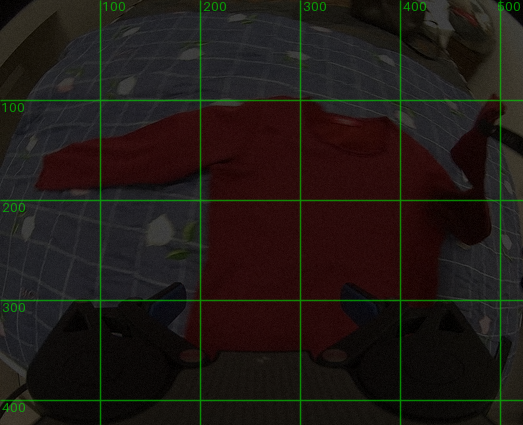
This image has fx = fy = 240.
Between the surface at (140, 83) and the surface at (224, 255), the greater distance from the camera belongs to the surface at (140, 83).
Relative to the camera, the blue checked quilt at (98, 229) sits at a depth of 322 millimetres.
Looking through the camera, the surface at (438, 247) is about 353 millimetres away.
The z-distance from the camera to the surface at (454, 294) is 338 millimetres.
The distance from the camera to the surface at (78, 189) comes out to 337 millimetres.
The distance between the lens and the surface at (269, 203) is 348 millimetres.
